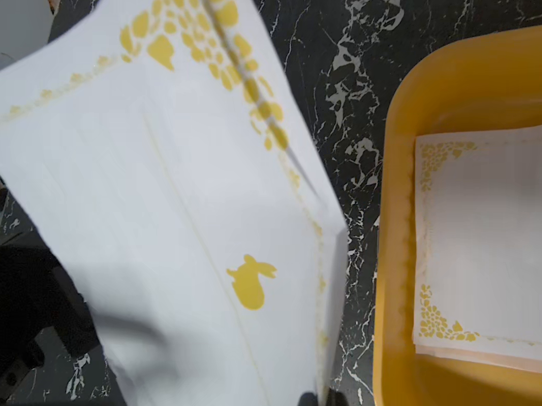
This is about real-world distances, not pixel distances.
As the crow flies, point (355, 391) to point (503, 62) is 244 mm.
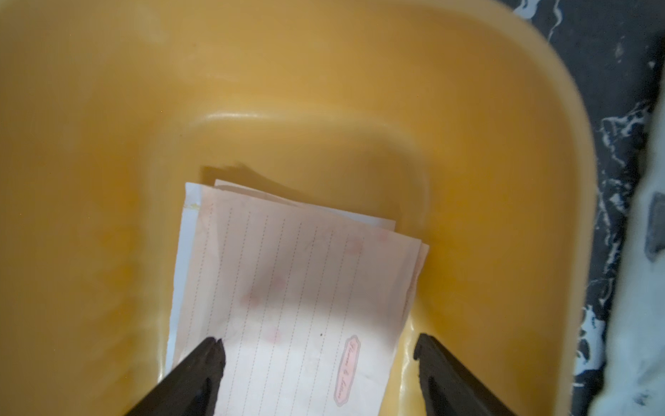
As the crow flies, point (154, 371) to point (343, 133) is 136 mm.
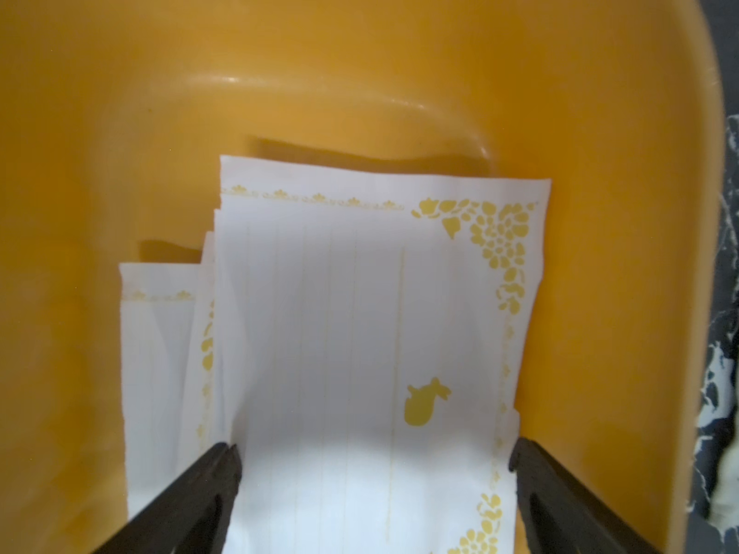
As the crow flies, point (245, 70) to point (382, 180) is 51 mm.
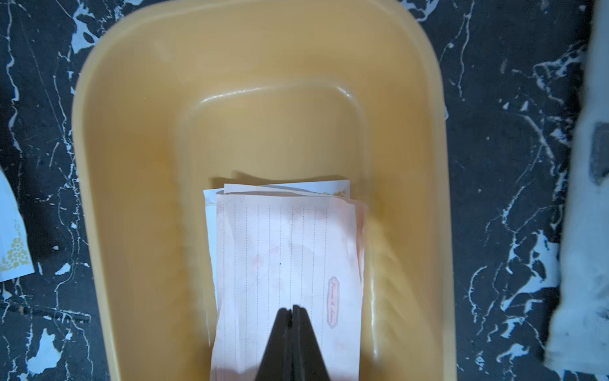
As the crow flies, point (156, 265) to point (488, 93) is 238 mm.
